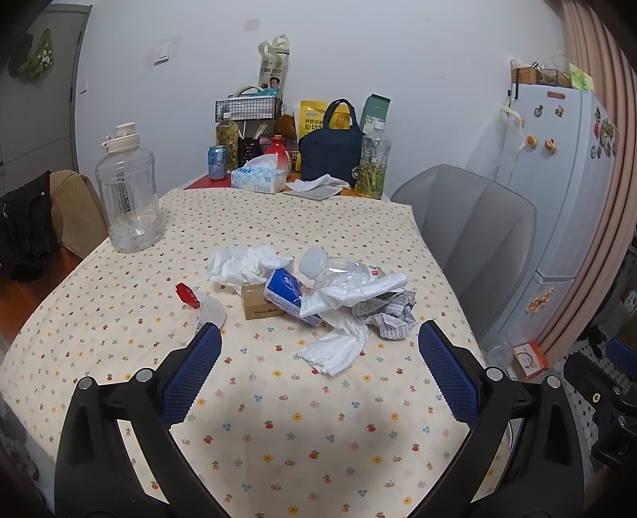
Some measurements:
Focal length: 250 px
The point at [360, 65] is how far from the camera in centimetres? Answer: It's about 82.2 centimetres away.
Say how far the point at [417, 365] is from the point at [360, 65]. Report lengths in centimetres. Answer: They're about 112.0 centimetres apart.
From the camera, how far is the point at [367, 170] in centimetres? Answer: About 67.4 centimetres from the camera.
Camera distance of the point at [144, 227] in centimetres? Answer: It's about 36.4 centimetres away.
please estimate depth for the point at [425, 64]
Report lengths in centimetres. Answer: 79.2 centimetres or so.
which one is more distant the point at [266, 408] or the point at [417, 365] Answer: Looks like the point at [417, 365].
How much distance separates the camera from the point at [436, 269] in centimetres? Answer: I'd say 41.3 centimetres.
